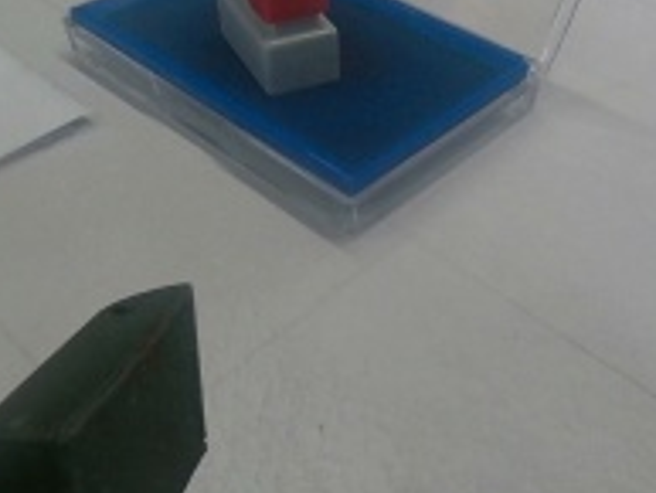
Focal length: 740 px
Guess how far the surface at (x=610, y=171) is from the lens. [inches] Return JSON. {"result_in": 8.5}
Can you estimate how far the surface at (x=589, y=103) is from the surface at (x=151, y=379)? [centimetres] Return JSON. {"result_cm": 20.2}
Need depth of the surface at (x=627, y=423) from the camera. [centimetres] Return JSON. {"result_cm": 15.6}
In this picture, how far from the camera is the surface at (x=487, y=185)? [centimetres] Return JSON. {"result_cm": 21.4}
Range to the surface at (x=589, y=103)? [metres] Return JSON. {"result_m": 0.242}
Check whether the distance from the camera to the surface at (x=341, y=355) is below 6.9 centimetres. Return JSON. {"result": false}
